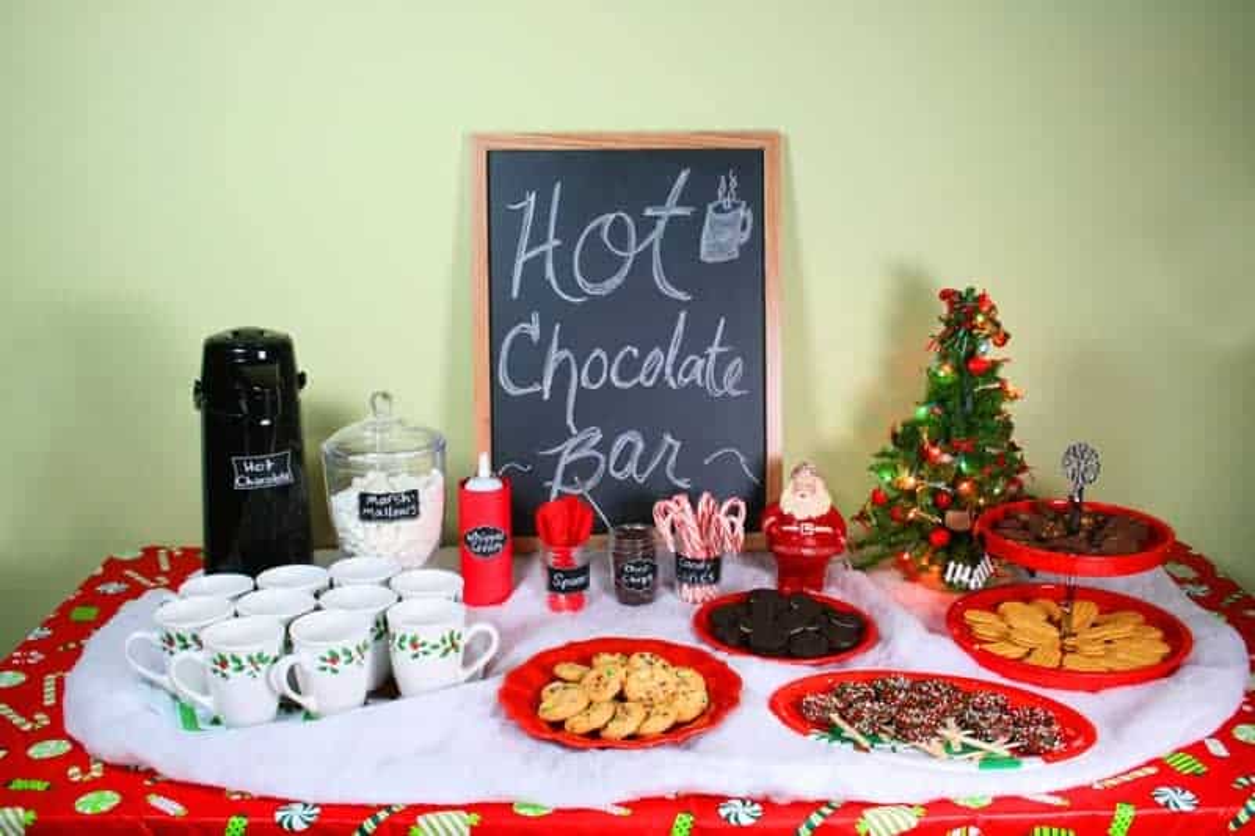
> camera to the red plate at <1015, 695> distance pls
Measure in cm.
The camera is 204.2cm from the red plate at <1015, 695>.
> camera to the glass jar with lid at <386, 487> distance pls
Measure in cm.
The camera is 230.8cm from the glass jar with lid at <386, 487>.
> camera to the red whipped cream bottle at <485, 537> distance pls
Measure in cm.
The camera is 230.2cm from the red whipped cream bottle at <485, 537>.
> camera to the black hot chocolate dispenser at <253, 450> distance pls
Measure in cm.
The camera is 224.3cm from the black hot chocolate dispenser at <253, 450>.
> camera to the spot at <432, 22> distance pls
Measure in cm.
The camera is 242.1cm from the spot at <432, 22>.
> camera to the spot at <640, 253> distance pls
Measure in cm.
The camera is 246.3cm from the spot at <640, 253>.
